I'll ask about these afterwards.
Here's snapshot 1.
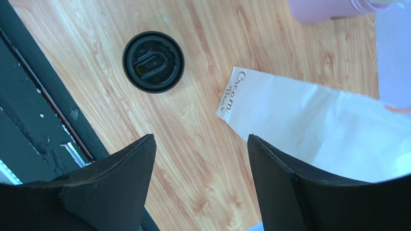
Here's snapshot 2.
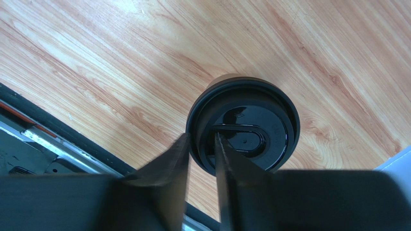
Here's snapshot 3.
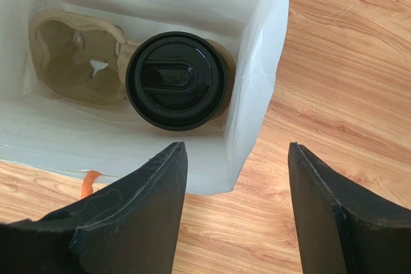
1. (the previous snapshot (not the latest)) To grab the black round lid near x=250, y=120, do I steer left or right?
right
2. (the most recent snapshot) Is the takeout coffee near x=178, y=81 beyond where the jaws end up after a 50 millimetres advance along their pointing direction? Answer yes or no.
Yes.
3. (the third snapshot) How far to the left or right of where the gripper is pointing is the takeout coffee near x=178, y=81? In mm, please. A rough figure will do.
left: 51
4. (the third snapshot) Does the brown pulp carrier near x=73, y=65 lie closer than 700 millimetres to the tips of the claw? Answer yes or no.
Yes.
